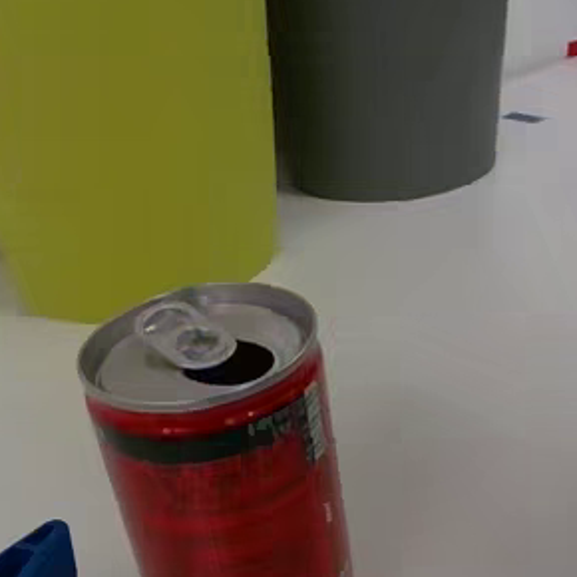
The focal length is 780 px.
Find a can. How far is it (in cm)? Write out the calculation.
Pixel: (231, 504)
Endpoints: (128, 532), (339, 482)
Span in the image = sqrt((339 - 128)^2 + (532 - 482)^2) = 217 px
Real span ≈ 4.9 cm
Depth = focal length * real span / span in the image = 780 * 4.9 / 217 = 17.6 cm
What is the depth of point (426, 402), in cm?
31.7
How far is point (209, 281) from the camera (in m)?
0.42
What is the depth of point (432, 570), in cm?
23.5
